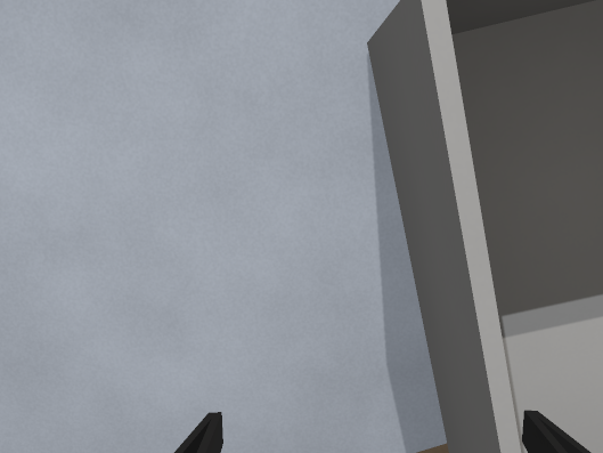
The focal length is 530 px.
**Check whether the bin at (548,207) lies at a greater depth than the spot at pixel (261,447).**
No

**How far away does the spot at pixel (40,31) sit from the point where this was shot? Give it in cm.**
12.1 cm

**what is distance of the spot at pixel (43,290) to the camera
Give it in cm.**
13.5 cm

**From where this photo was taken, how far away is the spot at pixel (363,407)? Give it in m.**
0.140 m

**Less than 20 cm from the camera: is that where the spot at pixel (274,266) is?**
Yes

